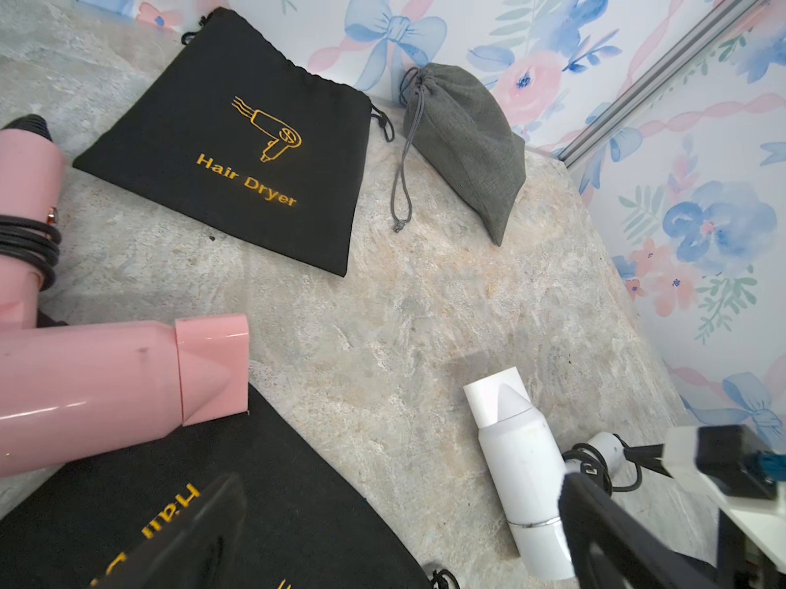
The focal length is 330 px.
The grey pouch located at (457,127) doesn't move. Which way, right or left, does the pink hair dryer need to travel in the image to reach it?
Right
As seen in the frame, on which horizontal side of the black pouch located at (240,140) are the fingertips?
Right
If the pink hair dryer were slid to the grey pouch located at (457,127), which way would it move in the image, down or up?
Up
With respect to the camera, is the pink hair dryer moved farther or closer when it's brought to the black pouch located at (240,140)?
Farther
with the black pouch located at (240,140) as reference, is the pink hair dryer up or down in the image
Down
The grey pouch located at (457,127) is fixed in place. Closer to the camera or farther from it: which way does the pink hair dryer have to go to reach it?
Farther
